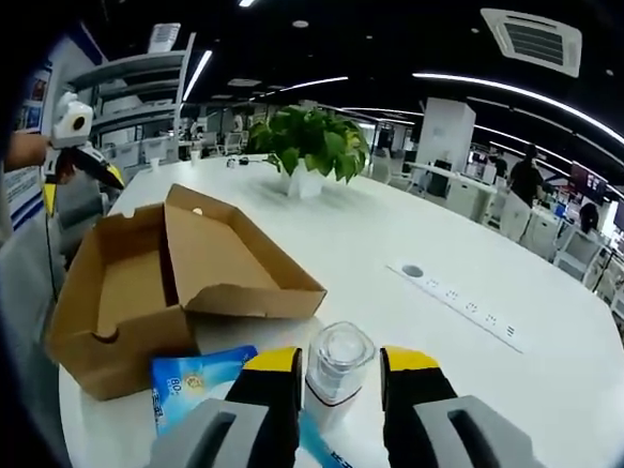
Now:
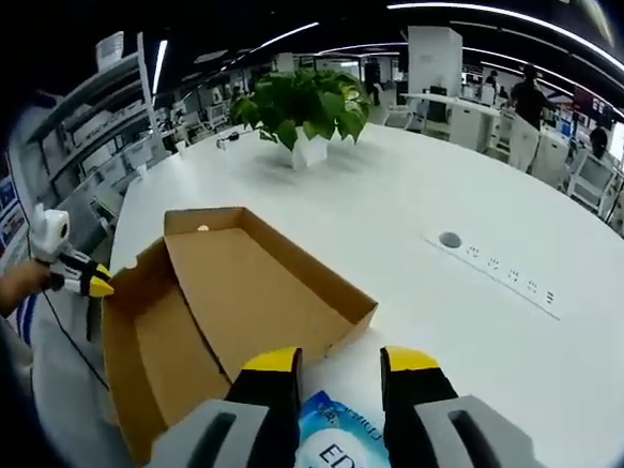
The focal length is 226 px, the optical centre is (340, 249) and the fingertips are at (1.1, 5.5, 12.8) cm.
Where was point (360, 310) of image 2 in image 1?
[307, 291]
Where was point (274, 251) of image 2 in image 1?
[250, 244]
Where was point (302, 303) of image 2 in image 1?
[260, 280]
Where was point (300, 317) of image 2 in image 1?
[254, 288]
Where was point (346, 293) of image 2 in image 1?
[298, 277]
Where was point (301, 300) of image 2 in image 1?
[260, 278]
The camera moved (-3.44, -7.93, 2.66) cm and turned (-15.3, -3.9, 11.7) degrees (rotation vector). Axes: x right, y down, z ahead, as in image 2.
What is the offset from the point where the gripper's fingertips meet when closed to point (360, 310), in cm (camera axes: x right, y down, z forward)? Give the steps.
In image 1: (307, 291)
Lens distortion: small
Without the rotation = (307, 291) rotated by (15.3, 3.9, -11.7) degrees = (326, 235)
Disparity in y = 235 − 310 = -75 px
Pixels from centre = 235 − 249 = -14 px
Depth = (focal length × move down − pixels from centre × move ahead) / disparity = (226 × (-7.93) − (-14) × 2.66) / (-75) = (-1792.18 − (-37.24)) / (-75) = -1754.94 / (-75) = 23.4 cm
Right of the camera = (x − centre x) × depth / focal length = (360 − 340) × 23.4 / 226 = 2.1 cm
Down from the camera = (y − centre y) × depth / focal length = (310 − 249) × 23.4 / 226 = 6.3 cm
Offset = (right, down, depth) − fingertips = (2.1, 6.3, 23.4) − (1.1, 5.5, 12.8) = (1.0, 0.8, 10.6) cm
Would closing now pinch that exact spot? no
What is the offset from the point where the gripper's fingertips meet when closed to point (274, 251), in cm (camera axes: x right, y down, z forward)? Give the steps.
In image 1: (250, 244)
Lens distortion: small
Without the rotation = (250, 244) rotated by (15.3, 3.9, -11.7) degrees = (260, 200)
Disparity in y = 200 − 251 = -51 px
Pixels from centre = 200 − 249 = -49 px
Depth = (focal length × move down − pixels from centre × move ahead) / disparity = (226 × (-7.93) − (-49) × 2.66) / (-51) = (-1792.18 − (-130.34)) / (-51) = -1661.84 / (-51) = 32.6 cm
Right of the camera ≈ -9.8 cm
Down from the camera ≈ 0.2 cm
Offset = (right, down, depth) − fingertips = (-9.8, 0.2, 32.6) − (1.1, 5.5, 12.8) = (-10.9, -5.3, 19.8) cm
Would closing now pinch that exact spot? no
